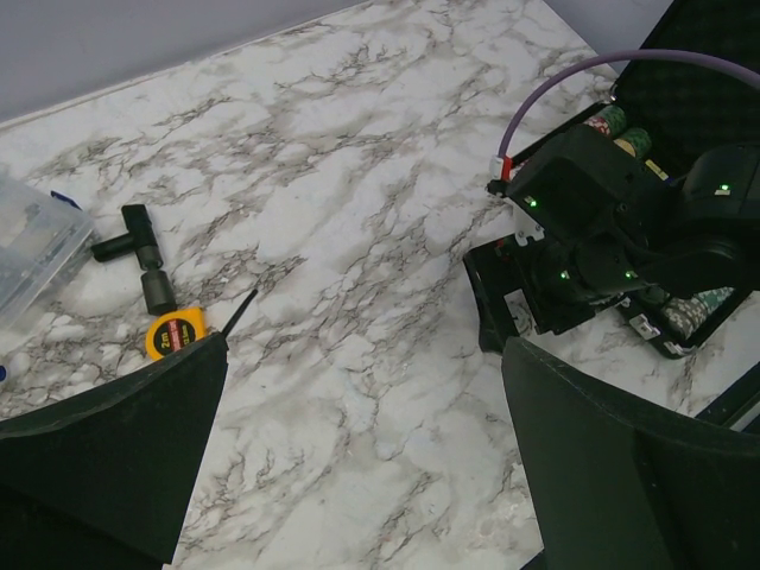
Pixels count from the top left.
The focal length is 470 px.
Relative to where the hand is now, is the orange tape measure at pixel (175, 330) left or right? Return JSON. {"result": "left"}
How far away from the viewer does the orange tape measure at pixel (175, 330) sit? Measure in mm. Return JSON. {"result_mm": 455}
